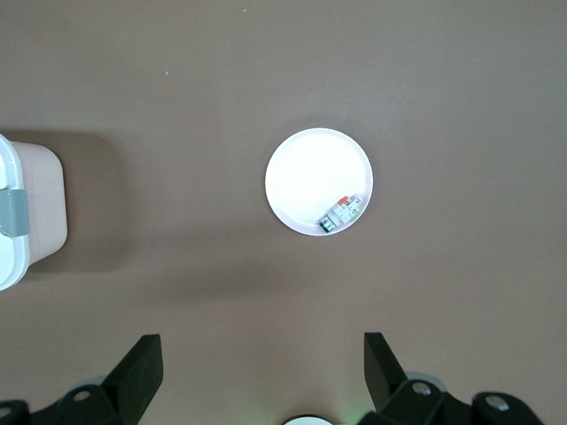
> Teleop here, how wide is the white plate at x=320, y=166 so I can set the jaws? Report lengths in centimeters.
about 18.4 centimeters
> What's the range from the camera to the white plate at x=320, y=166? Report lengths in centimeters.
about 59.7 centimeters
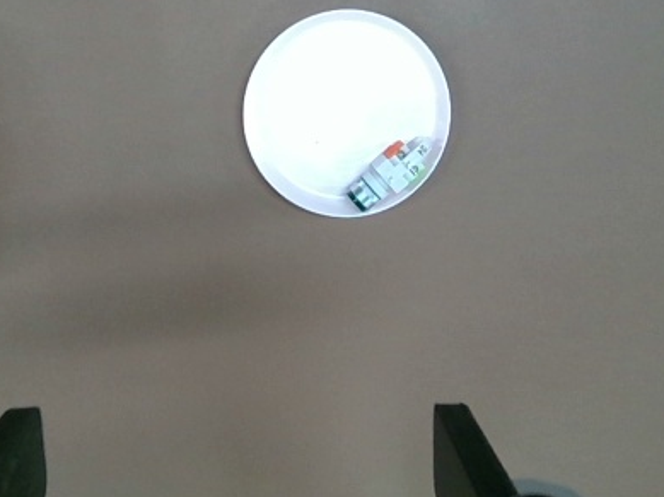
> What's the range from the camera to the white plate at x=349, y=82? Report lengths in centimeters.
about 59.7 centimeters
